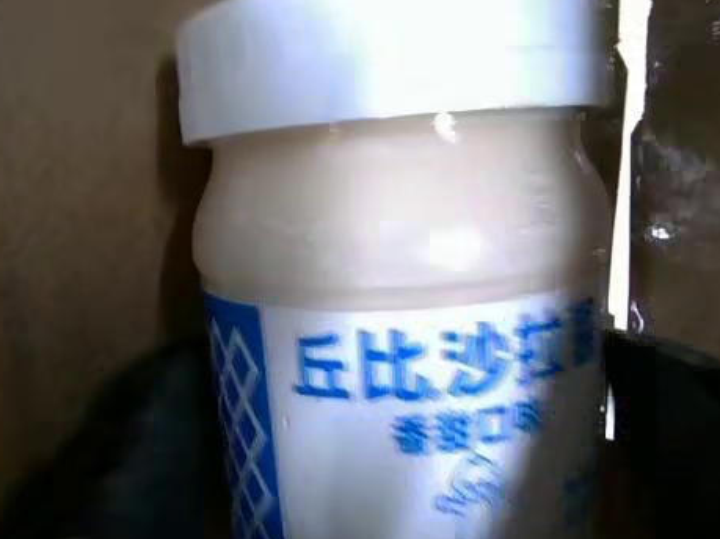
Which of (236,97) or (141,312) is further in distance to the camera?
(141,312)

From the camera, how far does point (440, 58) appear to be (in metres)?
0.067

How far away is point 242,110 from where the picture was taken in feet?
0.233

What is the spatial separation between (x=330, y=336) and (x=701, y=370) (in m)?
0.046

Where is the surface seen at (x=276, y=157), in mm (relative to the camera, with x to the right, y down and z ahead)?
(-10, -13, 73)

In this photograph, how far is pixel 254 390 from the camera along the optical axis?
0.246 feet

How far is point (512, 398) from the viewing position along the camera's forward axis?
0.072 meters

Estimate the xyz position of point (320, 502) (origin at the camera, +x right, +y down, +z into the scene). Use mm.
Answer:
(-5, 28, 73)

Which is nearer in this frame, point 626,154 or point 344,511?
point 344,511

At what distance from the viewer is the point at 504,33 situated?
0.224 feet

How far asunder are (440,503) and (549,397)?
0.018 m

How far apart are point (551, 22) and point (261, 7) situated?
3.2 cm

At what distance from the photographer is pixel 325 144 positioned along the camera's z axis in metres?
0.070

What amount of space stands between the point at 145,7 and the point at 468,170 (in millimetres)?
57

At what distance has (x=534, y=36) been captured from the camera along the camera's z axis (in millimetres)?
70

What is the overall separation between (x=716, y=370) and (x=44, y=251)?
9.1 centimetres

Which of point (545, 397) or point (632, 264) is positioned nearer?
point (545, 397)

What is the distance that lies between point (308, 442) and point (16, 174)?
0.055 meters

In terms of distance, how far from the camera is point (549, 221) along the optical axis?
2.87 inches

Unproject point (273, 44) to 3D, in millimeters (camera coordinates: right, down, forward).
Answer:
(-9, -24, 68)

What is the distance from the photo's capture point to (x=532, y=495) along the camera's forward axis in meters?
0.075
